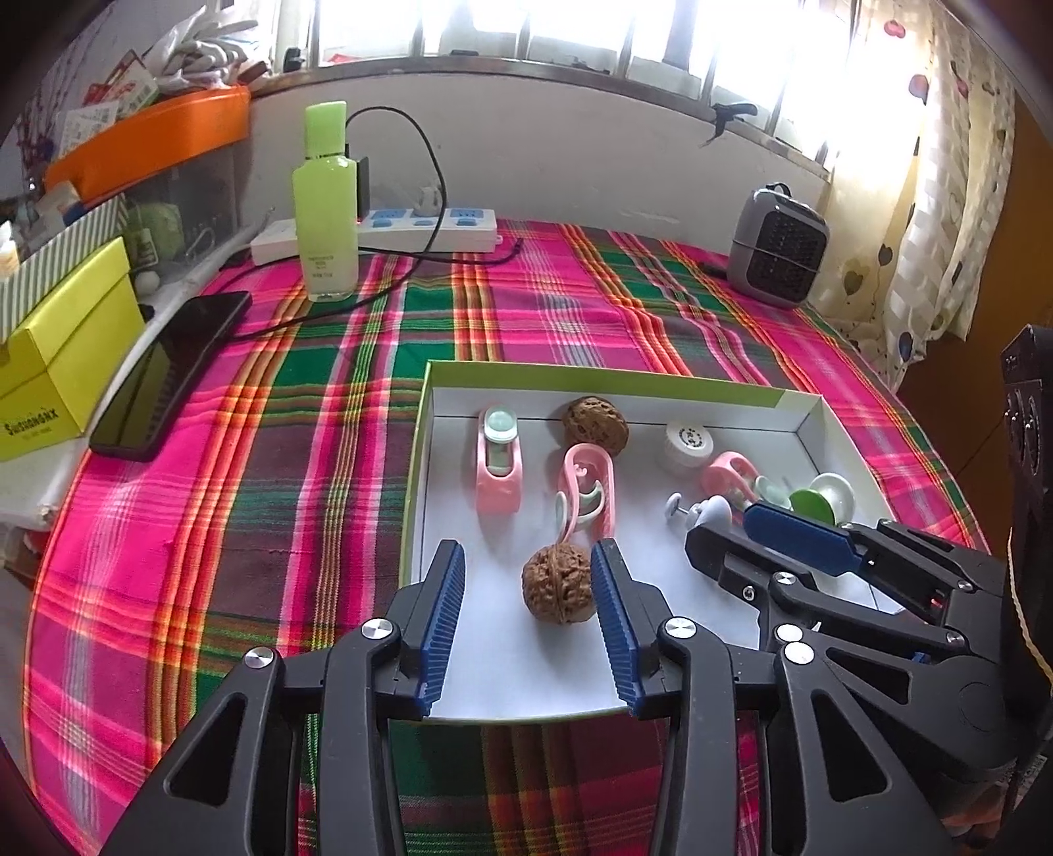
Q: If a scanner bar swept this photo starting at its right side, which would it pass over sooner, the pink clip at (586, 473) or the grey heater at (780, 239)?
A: the grey heater
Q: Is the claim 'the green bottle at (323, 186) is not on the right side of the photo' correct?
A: yes
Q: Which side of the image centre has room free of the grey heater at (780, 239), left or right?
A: left
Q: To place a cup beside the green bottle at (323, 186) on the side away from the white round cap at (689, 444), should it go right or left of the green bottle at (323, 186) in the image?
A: left
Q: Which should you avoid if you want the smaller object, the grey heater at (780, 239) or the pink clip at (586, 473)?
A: the grey heater
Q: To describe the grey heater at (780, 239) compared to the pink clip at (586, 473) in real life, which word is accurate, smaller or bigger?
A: bigger
